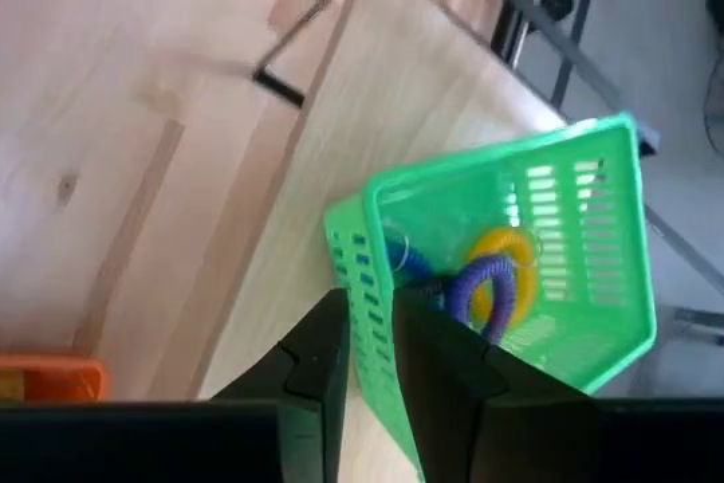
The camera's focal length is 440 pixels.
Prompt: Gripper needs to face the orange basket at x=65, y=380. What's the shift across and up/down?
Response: Go 15.9 centimetres left and 9.6 centimetres down.

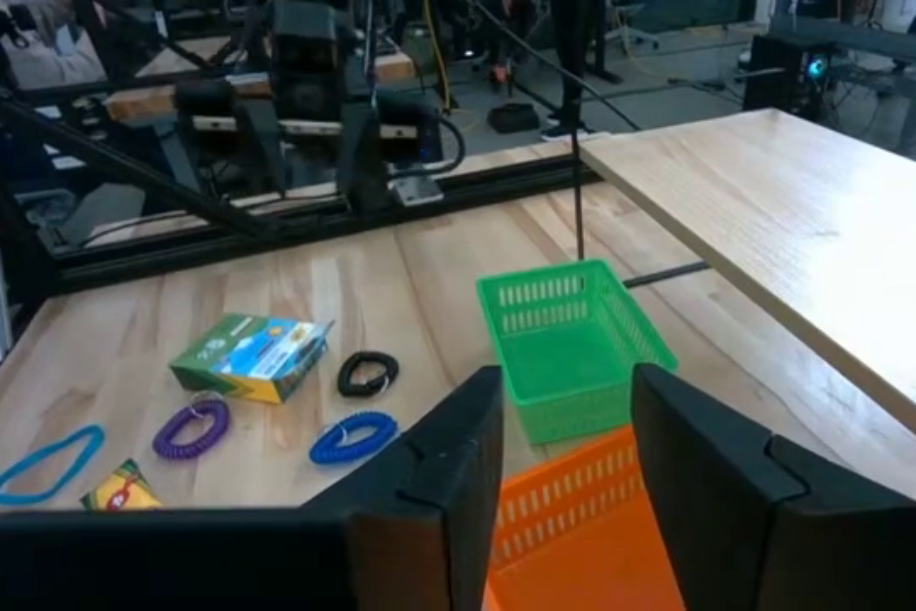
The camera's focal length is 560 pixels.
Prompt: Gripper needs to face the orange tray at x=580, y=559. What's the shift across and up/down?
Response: Go 2.0 centimetres right and 18.6 centimetres down.

